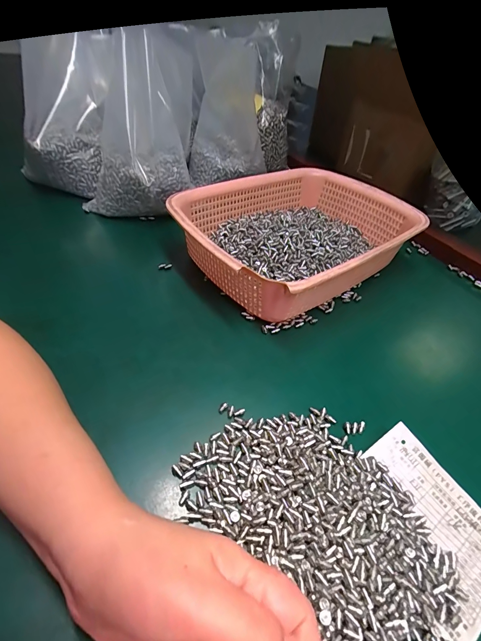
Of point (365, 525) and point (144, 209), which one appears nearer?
point (365, 525)

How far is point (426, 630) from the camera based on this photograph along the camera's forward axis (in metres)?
0.18

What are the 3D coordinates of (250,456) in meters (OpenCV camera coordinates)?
(0.008, 0.103, 0.247)

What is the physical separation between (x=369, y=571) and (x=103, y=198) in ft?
1.63

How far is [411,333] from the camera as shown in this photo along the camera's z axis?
1.360ft

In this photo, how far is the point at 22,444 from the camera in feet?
0.58

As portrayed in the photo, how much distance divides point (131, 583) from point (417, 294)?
0.45 meters

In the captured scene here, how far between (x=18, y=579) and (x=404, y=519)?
24.4cm

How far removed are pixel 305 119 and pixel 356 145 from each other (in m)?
0.19

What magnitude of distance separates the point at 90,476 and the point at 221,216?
1.195ft

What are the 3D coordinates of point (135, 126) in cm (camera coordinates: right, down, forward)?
(-12.9, -23.8, 41.3)

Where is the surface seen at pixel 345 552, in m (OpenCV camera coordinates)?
(0.066, 0.144, 0.200)

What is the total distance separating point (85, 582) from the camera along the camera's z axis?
0.449ft

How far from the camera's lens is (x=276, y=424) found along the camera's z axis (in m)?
0.27

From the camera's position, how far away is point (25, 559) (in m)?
0.19

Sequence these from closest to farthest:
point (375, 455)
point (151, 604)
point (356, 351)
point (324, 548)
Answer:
point (151, 604) → point (324, 548) → point (375, 455) → point (356, 351)

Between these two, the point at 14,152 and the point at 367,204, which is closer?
the point at 367,204

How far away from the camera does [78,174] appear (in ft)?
1.63

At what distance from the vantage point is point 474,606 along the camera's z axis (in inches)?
7.70

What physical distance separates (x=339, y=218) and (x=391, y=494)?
402mm

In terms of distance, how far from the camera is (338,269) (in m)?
0.32

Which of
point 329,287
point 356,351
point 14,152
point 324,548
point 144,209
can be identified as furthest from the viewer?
point 14,152

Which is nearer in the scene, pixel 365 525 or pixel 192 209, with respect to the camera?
pixel 365 525
